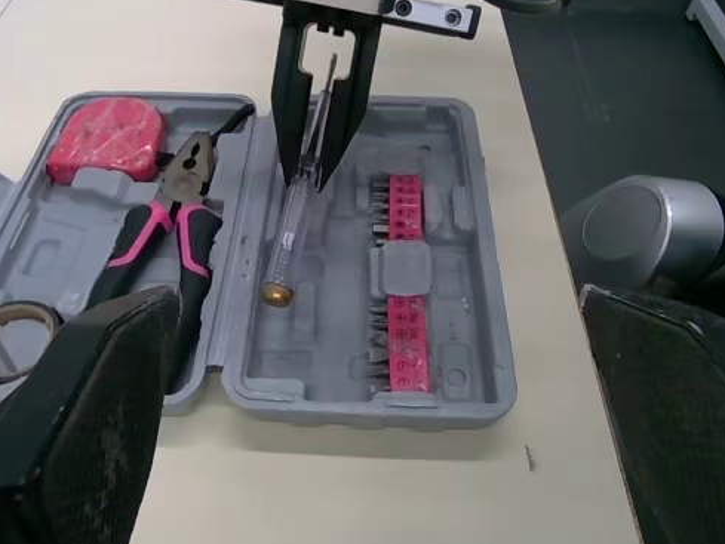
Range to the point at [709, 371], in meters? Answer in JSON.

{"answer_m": 0.071}

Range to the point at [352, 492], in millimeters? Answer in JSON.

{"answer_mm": 230}

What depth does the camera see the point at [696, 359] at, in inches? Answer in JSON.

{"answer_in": 2.9}

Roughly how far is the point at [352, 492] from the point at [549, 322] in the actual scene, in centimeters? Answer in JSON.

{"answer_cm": 12.1}

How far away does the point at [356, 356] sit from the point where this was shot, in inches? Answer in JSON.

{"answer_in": 10.2}

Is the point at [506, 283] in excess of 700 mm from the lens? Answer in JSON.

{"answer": false}

